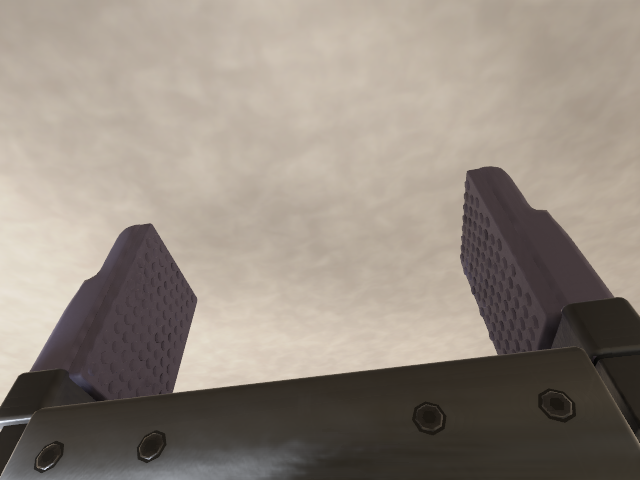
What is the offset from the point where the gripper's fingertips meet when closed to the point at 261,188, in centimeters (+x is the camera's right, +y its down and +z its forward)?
(-9.1, -8.3, 50.5)

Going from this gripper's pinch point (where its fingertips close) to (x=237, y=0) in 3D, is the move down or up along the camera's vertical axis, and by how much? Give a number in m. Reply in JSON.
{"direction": "up", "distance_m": 0.264}

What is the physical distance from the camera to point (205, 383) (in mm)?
1130

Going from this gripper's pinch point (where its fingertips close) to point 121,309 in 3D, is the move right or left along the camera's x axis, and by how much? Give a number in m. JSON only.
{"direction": "left", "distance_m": 0.049}

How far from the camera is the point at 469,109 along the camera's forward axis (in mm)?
572

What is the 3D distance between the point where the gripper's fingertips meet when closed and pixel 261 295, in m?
0.737

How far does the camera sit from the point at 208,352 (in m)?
1.003

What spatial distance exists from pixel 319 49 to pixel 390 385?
1.626 feet

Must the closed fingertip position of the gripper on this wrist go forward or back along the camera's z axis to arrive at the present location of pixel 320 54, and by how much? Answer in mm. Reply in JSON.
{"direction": "forward", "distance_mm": 361}

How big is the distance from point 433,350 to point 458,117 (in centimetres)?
74.9

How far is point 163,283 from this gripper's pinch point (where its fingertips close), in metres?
0.049

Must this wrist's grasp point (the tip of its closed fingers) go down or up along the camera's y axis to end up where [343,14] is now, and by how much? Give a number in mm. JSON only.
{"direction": "up", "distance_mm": 261}

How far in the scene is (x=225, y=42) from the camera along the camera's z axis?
47.0 centimetres

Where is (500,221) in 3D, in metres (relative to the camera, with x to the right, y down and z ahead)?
(0.043, -0.004, 0.096)

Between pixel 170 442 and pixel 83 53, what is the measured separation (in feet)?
1.745

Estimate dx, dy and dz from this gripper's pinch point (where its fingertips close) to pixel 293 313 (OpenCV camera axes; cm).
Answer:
(-5.9, 16.7, 78.3)

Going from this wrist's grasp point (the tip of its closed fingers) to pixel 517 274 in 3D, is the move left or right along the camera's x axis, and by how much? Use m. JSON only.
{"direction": "right", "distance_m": 0.045}

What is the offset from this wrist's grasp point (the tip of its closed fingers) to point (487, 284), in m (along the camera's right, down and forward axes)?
(0.048, 0.011, -0.022)

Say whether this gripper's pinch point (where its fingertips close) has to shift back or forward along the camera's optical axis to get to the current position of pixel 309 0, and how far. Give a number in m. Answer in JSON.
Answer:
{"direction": "forward", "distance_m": 0.316}

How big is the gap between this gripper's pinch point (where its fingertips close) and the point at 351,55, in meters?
0.434
